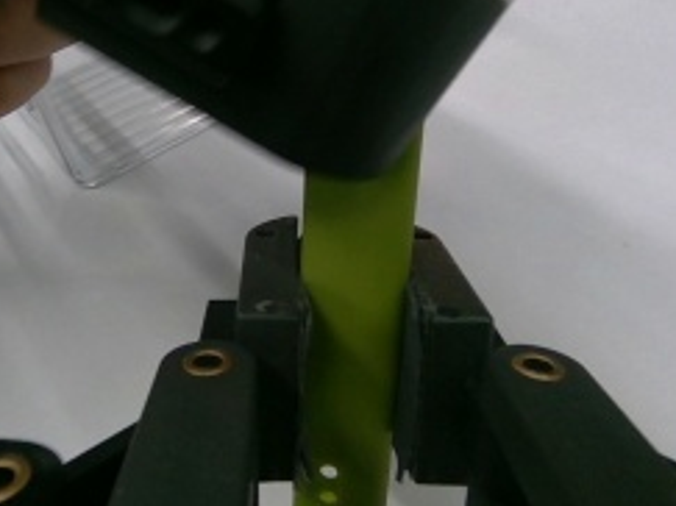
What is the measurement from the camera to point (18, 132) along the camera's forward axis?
0.272 metres

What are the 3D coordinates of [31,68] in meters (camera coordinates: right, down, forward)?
(-0.076, -0.046, 0.141)

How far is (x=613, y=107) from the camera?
257 mm

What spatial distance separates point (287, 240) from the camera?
0.094 meters

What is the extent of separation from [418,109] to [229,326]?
0.040m

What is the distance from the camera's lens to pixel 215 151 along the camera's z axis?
25.3 centimetres

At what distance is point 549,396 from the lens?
6.6 centimetres

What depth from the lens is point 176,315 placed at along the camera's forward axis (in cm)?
19.8

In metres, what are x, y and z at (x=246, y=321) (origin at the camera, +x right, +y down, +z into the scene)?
(-0.011, 0.008, 0.073)

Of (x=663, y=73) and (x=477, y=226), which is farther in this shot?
(x=663, y=73)

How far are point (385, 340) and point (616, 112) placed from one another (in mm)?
214

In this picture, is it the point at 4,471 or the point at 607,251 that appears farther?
the point at 607,251

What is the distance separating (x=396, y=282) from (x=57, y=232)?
18.7 centimetres

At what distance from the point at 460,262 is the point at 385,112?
0.502ft

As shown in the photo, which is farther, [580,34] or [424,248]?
[580,34]

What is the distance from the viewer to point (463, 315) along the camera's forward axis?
0.075m

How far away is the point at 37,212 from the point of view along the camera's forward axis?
0.235 metres

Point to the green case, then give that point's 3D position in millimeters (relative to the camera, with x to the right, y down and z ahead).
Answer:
(360,209), at (3, -6, 77)
